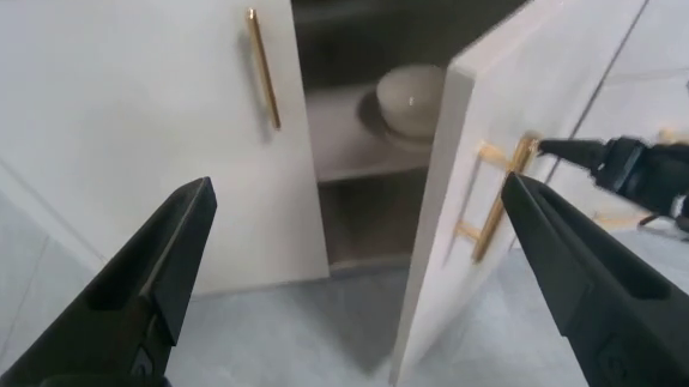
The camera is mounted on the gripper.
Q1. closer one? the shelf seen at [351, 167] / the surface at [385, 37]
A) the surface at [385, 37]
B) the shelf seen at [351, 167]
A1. B

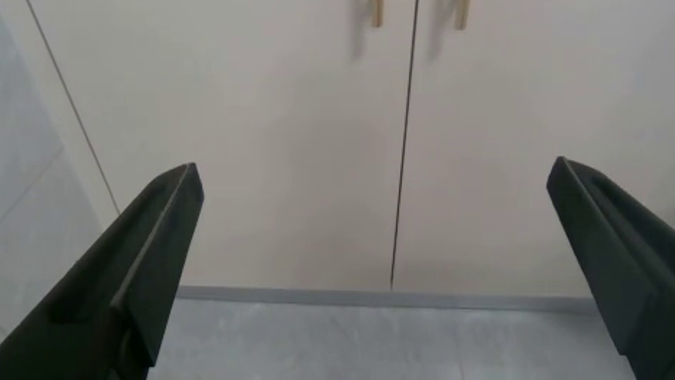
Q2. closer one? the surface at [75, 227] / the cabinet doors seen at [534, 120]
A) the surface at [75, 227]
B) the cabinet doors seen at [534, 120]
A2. B

